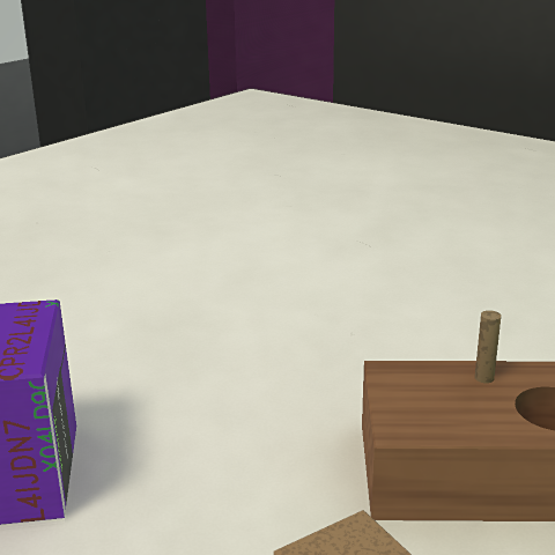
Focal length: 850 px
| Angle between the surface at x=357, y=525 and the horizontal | 0° |
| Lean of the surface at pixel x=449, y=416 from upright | 90° |
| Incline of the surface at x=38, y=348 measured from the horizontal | 0° |
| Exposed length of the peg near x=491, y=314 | 22mm |
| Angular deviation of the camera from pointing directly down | 65° |
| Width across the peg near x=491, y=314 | 6mm |
